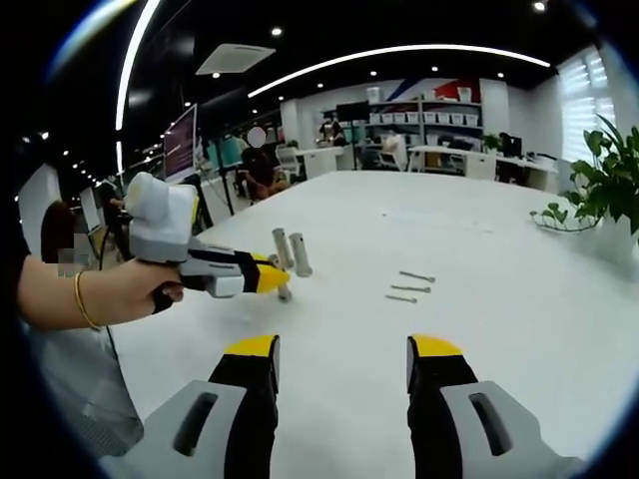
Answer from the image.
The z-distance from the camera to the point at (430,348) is 8.4 centimetres.
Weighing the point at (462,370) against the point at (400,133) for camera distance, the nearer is the point at (462,370).
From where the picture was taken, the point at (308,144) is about 586.9 centimetres away.
